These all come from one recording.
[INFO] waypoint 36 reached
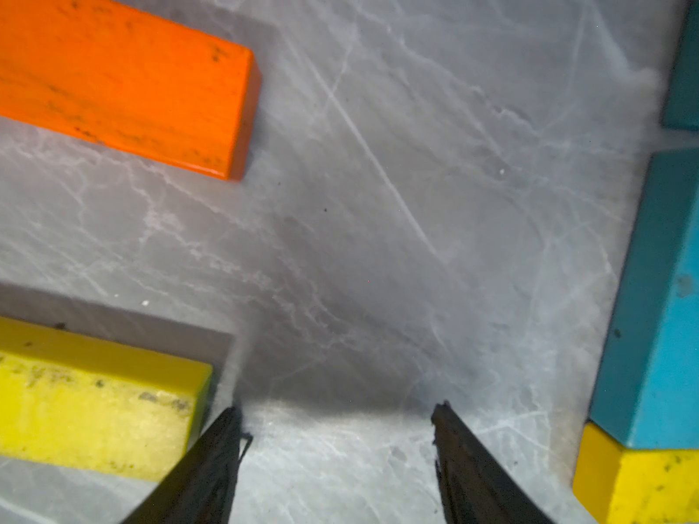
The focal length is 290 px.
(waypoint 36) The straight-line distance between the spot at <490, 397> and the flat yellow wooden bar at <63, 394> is 133 mm.
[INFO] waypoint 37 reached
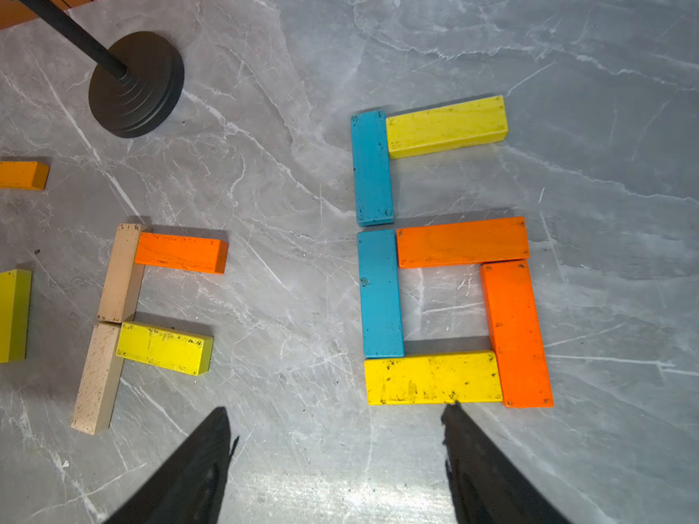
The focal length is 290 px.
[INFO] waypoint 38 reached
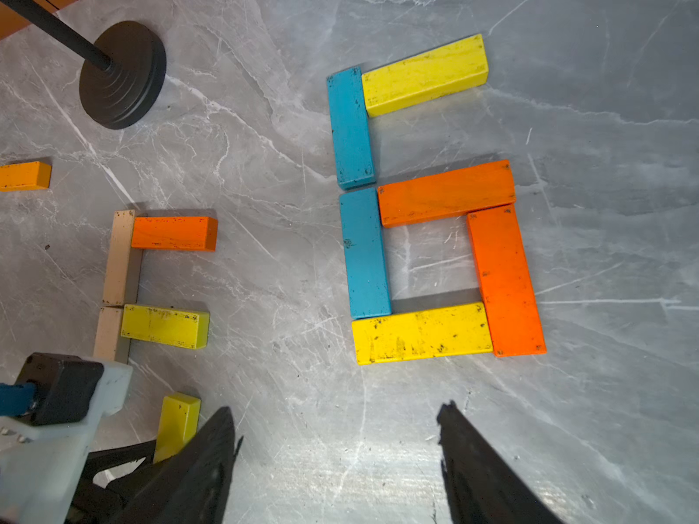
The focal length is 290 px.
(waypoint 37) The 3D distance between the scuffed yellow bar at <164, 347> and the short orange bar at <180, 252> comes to 80 mm.
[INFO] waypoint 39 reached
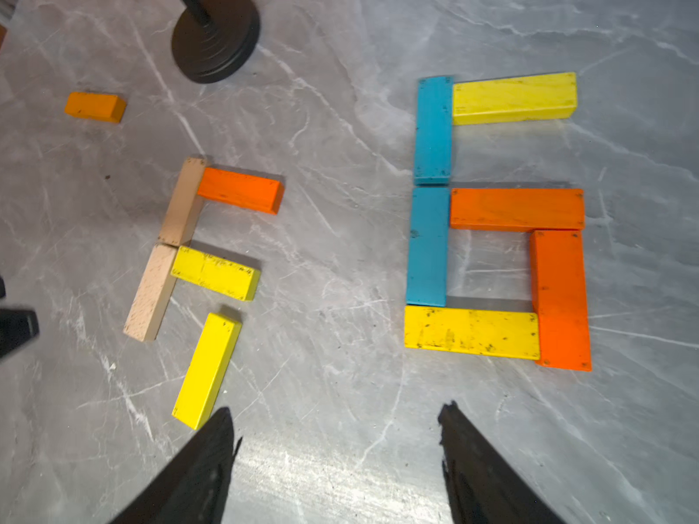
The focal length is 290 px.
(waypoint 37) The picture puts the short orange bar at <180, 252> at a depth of 267 mm.
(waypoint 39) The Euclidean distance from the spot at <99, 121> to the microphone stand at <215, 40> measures 196 mm.
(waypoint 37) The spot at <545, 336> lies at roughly 215 mm from the camera.
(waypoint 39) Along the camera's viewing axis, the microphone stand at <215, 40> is 327 mm out.
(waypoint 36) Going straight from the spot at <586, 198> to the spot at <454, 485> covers 94 mm.
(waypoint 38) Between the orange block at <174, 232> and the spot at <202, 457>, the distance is 248 mm.
